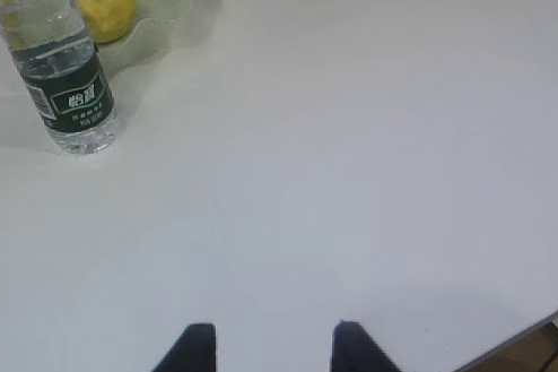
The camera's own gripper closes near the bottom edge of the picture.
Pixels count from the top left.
In your own frame, how far and which ways do you need to move to touch the bottle at pixel (42,26)? No need to be exact. Answer: left 15 centimeters; up 6 centimeters; forward 30 centimeters
